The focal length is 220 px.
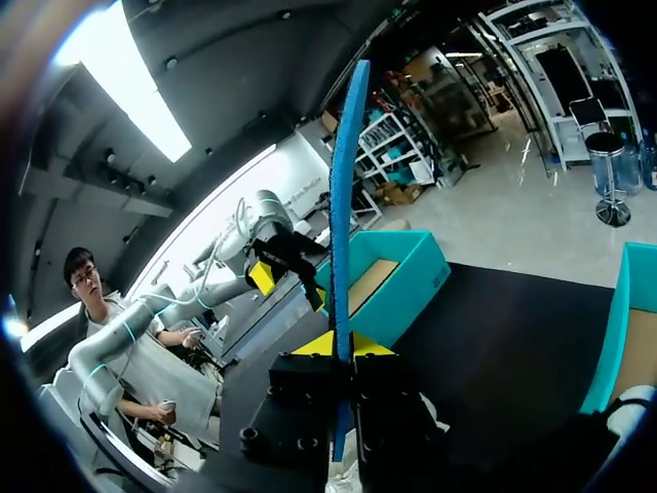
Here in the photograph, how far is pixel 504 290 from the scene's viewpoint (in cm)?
35.8

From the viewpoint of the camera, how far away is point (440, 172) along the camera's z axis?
9.349 feet

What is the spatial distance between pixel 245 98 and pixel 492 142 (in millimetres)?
4759

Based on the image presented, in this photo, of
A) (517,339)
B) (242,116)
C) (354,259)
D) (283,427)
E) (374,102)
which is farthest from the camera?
(242,116)

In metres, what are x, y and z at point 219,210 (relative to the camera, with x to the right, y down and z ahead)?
(-2.757, -0.939, 4.106)

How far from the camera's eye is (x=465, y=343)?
338mm

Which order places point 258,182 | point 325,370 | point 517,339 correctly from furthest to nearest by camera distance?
1. point 258,182
2. point 517,339
3. point 325,370

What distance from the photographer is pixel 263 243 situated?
12.78 inches

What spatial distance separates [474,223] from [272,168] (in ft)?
13.963

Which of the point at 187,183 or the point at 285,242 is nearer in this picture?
the point at 285,242

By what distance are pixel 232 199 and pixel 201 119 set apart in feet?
6.535

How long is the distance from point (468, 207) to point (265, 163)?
4.231m

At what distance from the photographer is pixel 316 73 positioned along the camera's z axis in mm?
2888

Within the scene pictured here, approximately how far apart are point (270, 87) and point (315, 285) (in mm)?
4518

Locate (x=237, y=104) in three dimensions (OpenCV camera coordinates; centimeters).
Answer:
(-198.2, -274.9, 293.2)

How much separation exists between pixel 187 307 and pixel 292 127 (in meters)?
5.141

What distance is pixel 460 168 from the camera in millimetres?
2850

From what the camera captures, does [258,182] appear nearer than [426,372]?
No

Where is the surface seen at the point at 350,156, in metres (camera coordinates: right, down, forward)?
(0.002, -0.035, 0.074)

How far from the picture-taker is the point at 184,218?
12.333 ft

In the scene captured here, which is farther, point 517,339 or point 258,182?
point 258,182

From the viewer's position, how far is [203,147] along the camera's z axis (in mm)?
3361

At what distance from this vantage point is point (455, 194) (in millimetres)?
2566
